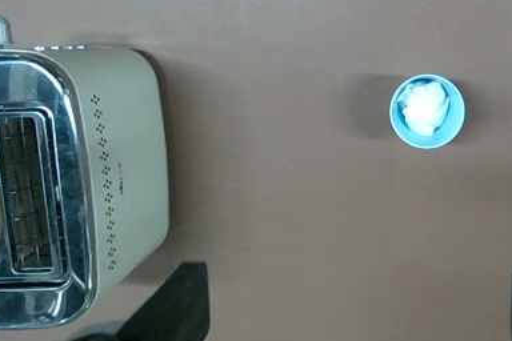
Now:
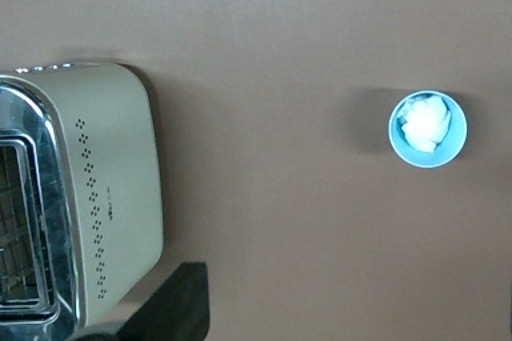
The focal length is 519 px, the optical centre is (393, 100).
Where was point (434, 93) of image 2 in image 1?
[433, 78]
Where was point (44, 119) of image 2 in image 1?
[62, 92]
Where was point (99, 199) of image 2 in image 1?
[111, 173]
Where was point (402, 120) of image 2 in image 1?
[402, 104]
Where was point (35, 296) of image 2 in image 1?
[48, 264]
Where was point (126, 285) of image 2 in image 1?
[134, 259]
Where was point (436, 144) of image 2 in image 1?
[435, 128]
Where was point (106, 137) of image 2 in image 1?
[118, 115]
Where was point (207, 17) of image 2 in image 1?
[215, 5]
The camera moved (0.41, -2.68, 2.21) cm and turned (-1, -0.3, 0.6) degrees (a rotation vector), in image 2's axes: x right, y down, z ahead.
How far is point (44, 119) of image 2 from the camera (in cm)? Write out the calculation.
In image 1: (62, 92)
Lens distortion: small
Corrected for the turn = (62, 92) rotated by (1, 0.3, -0.6) degrees = (66, 86)
Parallax in y = 86 − 119 = -33 px
Pixels from centre = 86 − 100 = -14 px
Depth = (focal length × move down − pixels from centre × move ahead) ÷ parallax = (519 × (-2.68) − (-14) × 2.21) ÷ (-33) = (-1390.92 − (-30.94)) ÷ (-33) = -1359.98 ÷ (-33) = 41.2 cm
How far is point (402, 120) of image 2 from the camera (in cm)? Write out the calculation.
In image 1: (402, 104)
Lens distortion: small
Corrected for the turn = (402, 104) rotated by (1, 0.3, -0.6) degrees = (405, 95)
Parallax in y = 95 − 120 = -25 px
Pixels from centre = 95 − 100 = -5 px
Depth = (focal length × move down − pixels from centre × move ahead) ÷ parallax = (519 × (-2.68) − (-5) × 2.21) ÷ (-25) = (-1390.92 − (-11.05)) ÷ (-25) = -1379.87 ÷ (-25) = 55.2 cm
